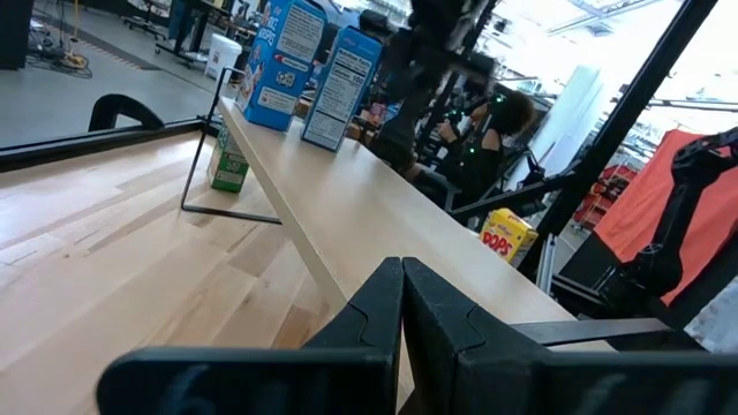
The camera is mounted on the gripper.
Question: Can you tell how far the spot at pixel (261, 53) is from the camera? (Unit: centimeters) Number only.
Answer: 36.4

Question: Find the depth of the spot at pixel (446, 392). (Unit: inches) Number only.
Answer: 2.6

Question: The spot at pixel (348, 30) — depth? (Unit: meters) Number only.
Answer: 0.365

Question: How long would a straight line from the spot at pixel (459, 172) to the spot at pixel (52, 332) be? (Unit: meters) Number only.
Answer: 1.678

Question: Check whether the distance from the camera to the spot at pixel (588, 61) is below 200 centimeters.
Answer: Nope.

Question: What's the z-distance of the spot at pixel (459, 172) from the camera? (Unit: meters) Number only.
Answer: 1.782

